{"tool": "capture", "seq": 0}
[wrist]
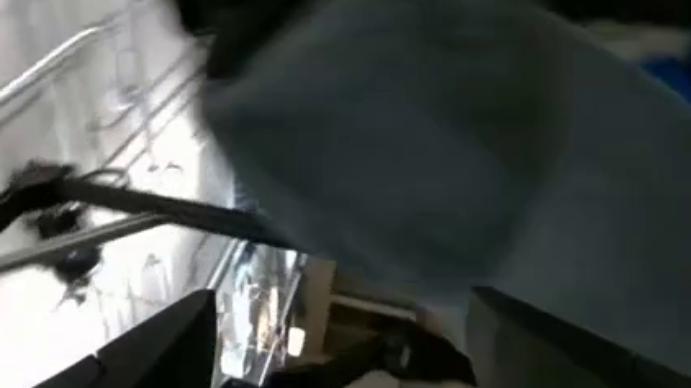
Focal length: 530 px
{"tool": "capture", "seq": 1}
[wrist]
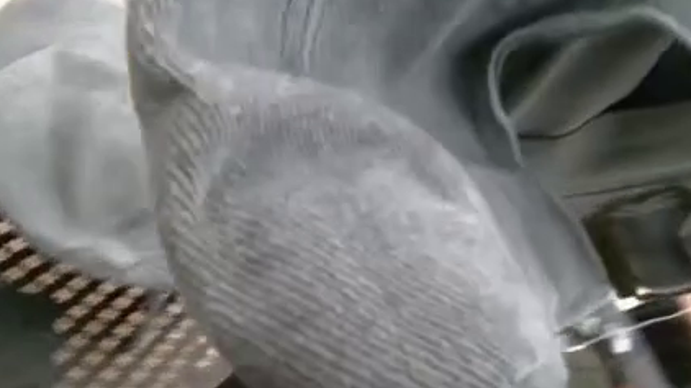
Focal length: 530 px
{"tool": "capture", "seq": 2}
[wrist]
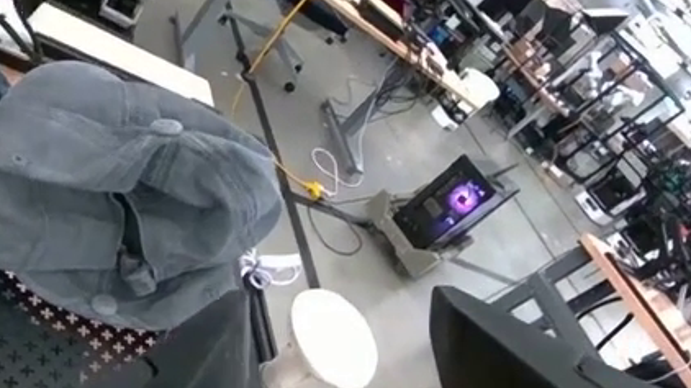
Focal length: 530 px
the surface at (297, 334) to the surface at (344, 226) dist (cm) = 244
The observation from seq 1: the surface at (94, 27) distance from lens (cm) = 28
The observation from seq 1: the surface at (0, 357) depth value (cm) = 22
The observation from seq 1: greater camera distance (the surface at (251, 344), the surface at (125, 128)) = surface at (125, 128)
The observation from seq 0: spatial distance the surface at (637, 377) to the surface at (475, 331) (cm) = 3
